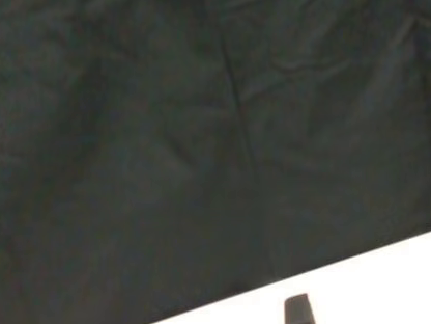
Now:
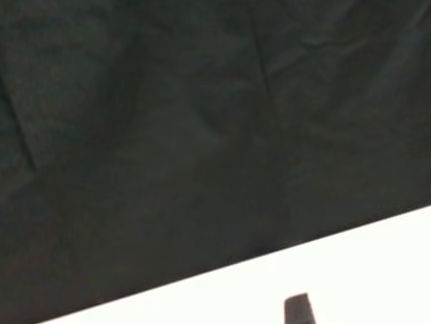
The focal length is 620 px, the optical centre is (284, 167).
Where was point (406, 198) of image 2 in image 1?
[390, 230]
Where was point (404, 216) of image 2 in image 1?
[389, 249]
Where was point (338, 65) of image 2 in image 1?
[316, 90]
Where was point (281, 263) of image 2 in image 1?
[259, 304]
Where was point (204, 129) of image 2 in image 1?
[173, 160]
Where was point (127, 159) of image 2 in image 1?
[88, 195]
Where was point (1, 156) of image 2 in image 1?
out of view
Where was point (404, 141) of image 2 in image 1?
[387, 169]
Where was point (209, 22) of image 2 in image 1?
[177, 45]
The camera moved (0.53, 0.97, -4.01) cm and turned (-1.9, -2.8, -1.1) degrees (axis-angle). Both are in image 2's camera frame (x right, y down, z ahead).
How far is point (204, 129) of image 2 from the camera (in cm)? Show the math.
Same point in image 1: (173, 160)
Lens distortion: small
Corrected for the turn = (173, 160) rotated by (1.9, 2.8, 1.1) degrees = (204, 138)
Parallax in y = 138 − 129 = 9 px, too small to triangulate
Estimated depth ≈ 53.8 cm
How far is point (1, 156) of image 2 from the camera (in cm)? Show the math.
Same point in image 1: out of view, so can't triangulate
Estimated depth ≈ 52.8 cm
